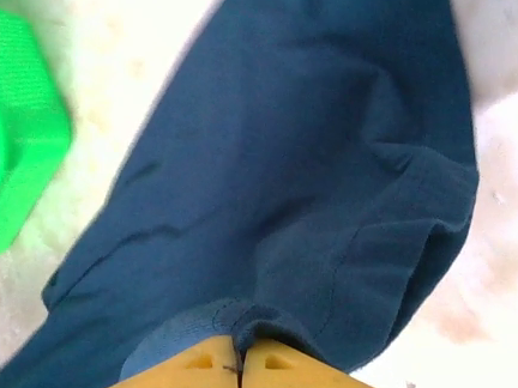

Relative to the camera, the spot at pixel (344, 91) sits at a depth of 28.3 centimeters.
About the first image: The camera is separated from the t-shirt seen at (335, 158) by 29.3 centimeters.
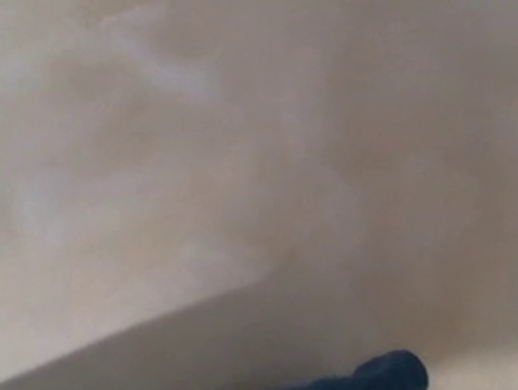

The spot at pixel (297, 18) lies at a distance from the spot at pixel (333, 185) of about 2.2 centimeters.
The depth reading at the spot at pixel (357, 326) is 10.5 centimeters.
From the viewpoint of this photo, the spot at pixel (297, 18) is 9.6 centimeters away.
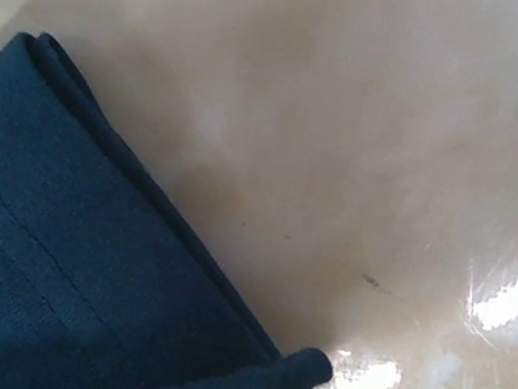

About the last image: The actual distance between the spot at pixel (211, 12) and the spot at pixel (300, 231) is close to 4.1 centimeters.
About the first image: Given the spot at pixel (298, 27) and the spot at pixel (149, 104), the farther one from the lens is the spot at pixel (149, 104).
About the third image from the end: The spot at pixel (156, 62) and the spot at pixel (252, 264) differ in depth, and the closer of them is the spot at pixel (252, 264).
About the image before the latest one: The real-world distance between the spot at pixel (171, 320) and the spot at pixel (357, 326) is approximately 2.7 centimeters.
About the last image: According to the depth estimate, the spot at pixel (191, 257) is 10.8 centimeters from the camera.
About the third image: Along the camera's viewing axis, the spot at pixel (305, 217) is 10.9 centimeters out.
